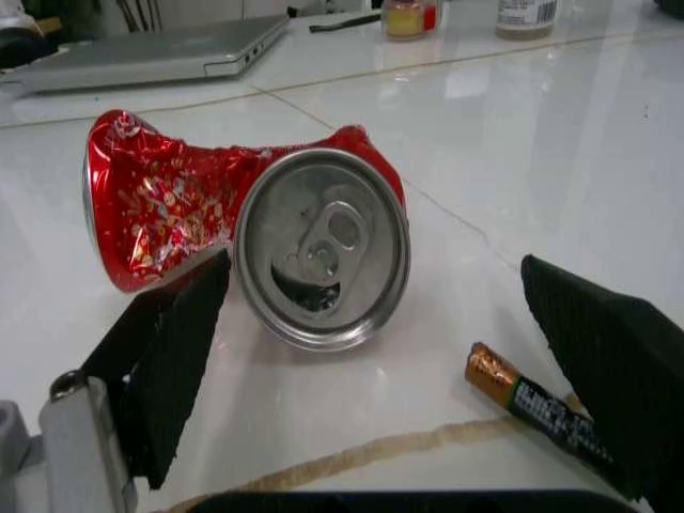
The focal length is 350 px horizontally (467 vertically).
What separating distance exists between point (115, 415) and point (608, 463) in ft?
0.385

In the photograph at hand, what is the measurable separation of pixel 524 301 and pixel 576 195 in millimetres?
71

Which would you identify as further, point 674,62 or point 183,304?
point 674,62

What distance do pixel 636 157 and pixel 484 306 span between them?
5.08 inches

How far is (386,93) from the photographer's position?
288 mm

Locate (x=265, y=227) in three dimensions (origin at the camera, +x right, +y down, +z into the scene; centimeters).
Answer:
(-2.2, -0.7, 10.8)

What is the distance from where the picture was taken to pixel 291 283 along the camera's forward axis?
0.386 feet

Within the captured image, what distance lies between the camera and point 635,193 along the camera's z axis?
16.3cm

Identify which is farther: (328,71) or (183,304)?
(328,71)

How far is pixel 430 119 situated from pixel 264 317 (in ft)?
0.594

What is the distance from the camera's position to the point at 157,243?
0.134 meters

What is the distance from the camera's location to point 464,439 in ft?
0.329

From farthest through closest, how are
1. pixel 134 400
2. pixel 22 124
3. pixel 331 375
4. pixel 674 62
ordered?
1. pixel 22 124
2. pixel 674 62
3. pixel 331 375
4. pixel 134 400

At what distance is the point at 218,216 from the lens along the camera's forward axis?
0.450 ft

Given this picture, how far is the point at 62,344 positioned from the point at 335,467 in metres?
0.125

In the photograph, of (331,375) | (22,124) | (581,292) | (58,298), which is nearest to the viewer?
(581,292)

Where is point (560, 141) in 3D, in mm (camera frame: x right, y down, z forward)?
(133, -51, 204)

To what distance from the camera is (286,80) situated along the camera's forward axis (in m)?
0.339

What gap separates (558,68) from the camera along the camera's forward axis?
281 mm

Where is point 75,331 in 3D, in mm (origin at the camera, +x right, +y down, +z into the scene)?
(-113, 24, 148)

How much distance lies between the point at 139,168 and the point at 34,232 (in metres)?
0.134

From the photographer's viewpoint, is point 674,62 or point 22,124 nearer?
point 674,62

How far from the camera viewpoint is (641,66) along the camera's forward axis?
262mm
